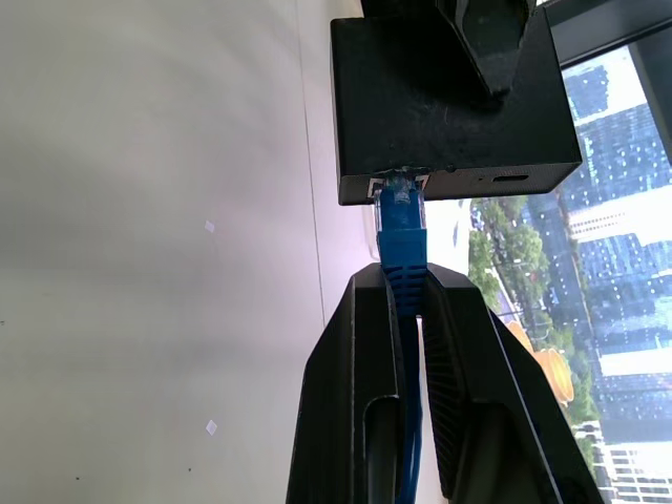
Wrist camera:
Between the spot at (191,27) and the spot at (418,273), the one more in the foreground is the spot at (418,273).
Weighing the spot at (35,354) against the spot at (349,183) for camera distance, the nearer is the spot at (349,183).
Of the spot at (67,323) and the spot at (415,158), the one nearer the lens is the spot at (415,158).
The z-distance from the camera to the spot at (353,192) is 10.0 cm.
